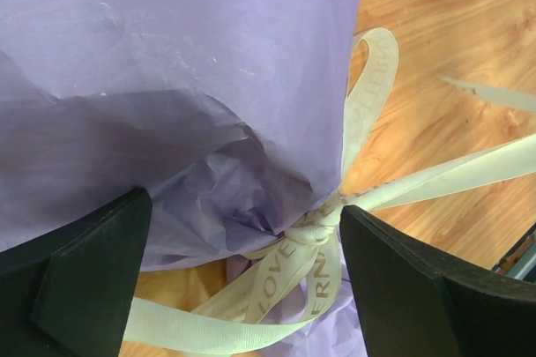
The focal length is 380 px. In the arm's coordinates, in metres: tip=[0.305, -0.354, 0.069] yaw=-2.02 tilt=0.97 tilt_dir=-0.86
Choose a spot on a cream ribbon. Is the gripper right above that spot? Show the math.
Cream ribbon: at (215, 331)
Spot straight below the gripper: (231, 207)
Gap right in the picture ≈ -0.006 m
Gap up in the picture ≈ -0.050 m
Picture right, in the arm's axes = (cos(yaw), sin(yaw)) = (cos(-2.02), sin(-2.02)) = (-0.434, -0.901)
Picture up, in the arm's axes = (-sin(yaw), cos(yaw)) = (0.901, -0.434)
Move = gap right × picture right + gap up × picture up = -0.006 × (-0.434, -0.901) + (-0.050) × (0.901, -0.434) = (-0.042, 0.027) m
Goal = tip + move = (0.305, -0.354) + (-0.042, 0.027) = (0.263, -0.327) m
Length of the move = √((-0.042)² + 0.027²) = 0.050 m
Lined up (within 0.02 m)? 0.050 ≥ 0.02, so no
